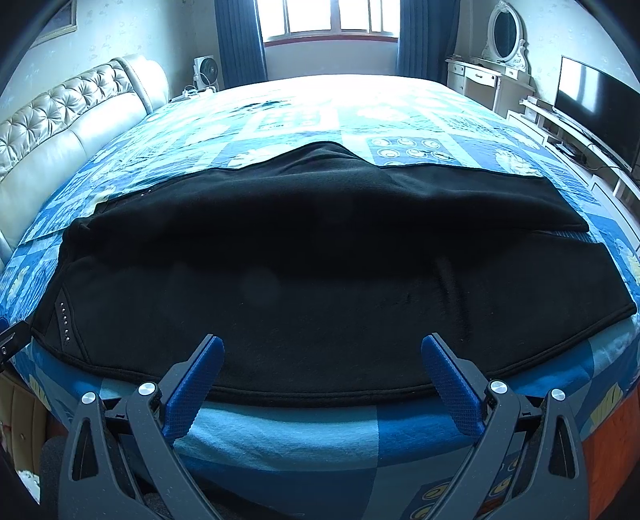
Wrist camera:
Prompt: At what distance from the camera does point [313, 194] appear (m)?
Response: 0.199 m.

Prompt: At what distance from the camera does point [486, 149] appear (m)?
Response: 0.358 m.

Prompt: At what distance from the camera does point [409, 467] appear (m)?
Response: 0.100 m.

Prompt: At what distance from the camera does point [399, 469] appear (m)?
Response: 0.100 m.

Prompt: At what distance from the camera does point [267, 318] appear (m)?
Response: 0.165 m.

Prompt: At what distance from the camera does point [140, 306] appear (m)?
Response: 0.170 m.

